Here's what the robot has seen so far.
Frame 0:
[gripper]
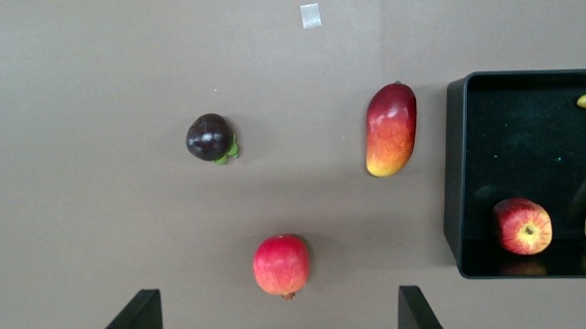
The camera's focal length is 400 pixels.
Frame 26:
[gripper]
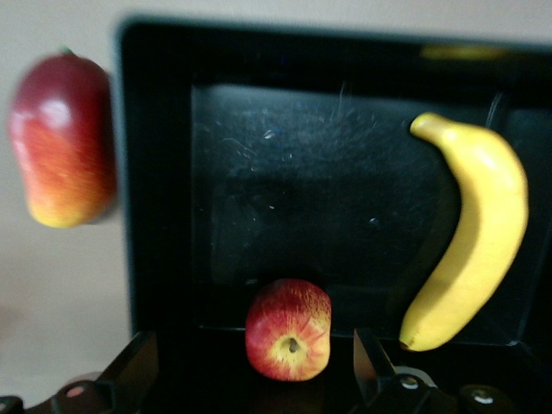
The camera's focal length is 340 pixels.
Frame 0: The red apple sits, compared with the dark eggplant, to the right in the photo.
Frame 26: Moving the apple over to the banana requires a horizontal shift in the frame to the right.
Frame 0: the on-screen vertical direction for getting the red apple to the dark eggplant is up
